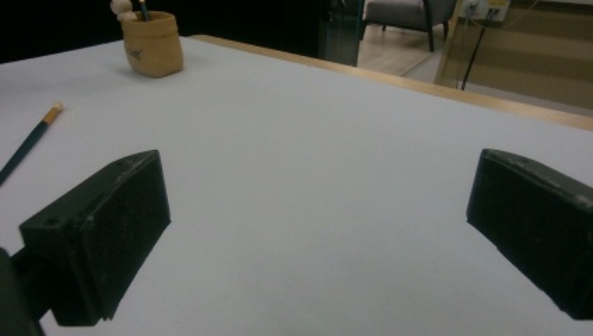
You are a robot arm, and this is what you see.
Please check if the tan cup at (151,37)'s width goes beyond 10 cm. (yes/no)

no

